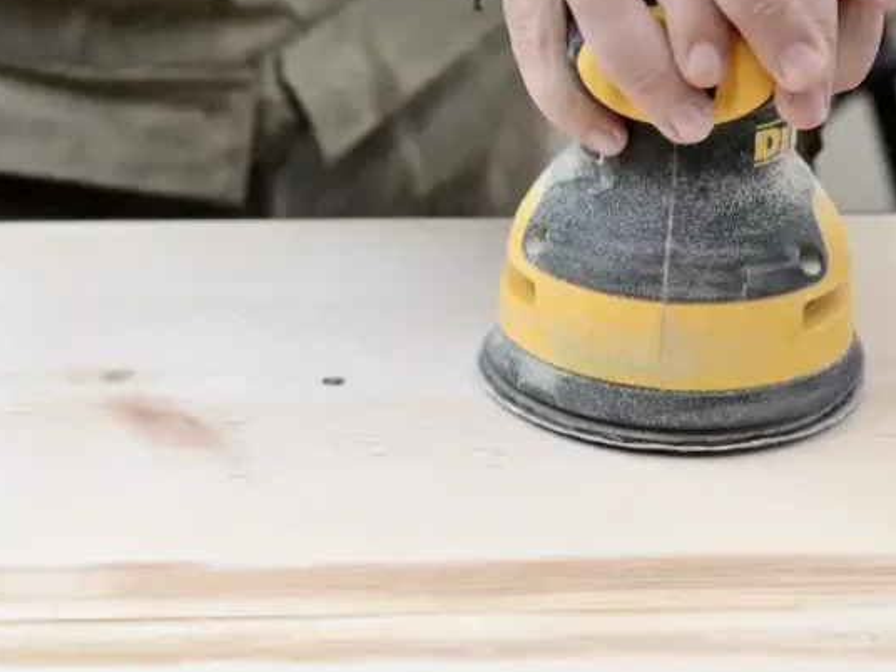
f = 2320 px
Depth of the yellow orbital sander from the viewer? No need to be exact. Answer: About 78 centimetres
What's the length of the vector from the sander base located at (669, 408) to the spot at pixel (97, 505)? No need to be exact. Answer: About 20 centimetres
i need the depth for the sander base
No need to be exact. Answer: About 79 centimetres
